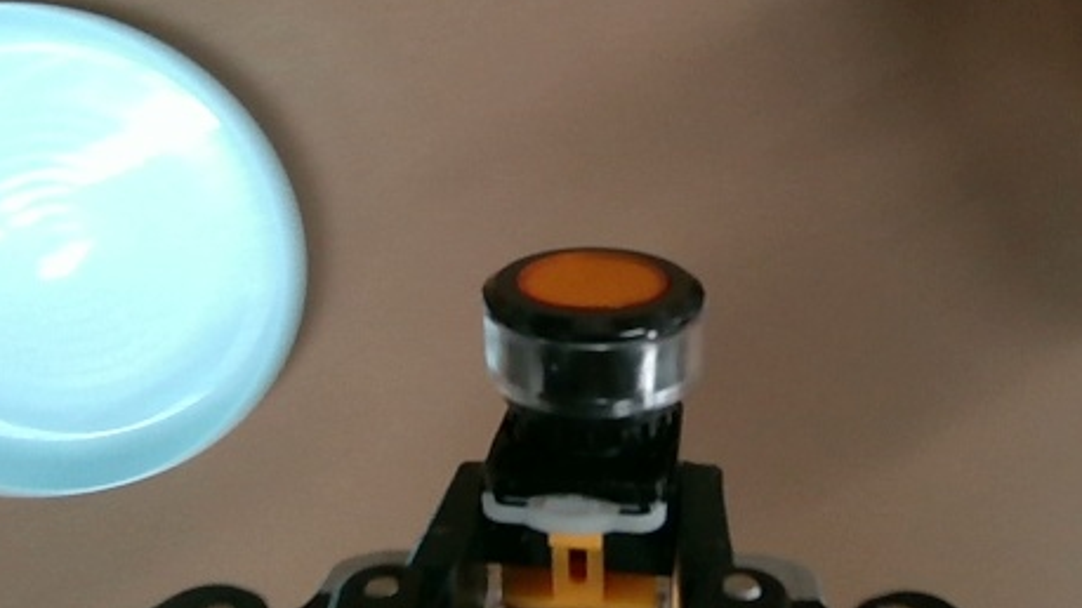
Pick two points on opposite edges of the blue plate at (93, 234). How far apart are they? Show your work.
Actual size ~ 18.0 cm
Edges: (91, 15), (91, 488)
Apparent size = 488 - 15 = 473 px
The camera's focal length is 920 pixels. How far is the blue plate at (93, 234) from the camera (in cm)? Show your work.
Depth = focal length * actual size / apparent size = 920 * 18.0 / 473 = 35.0 cm
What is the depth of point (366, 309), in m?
0.372
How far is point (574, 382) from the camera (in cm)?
12.5
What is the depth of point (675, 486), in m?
0.145
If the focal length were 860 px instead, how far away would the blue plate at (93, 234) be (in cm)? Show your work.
Depth = focal length * actual size / apparent size = 860 * 18.0 / 473 = 32.7 cm
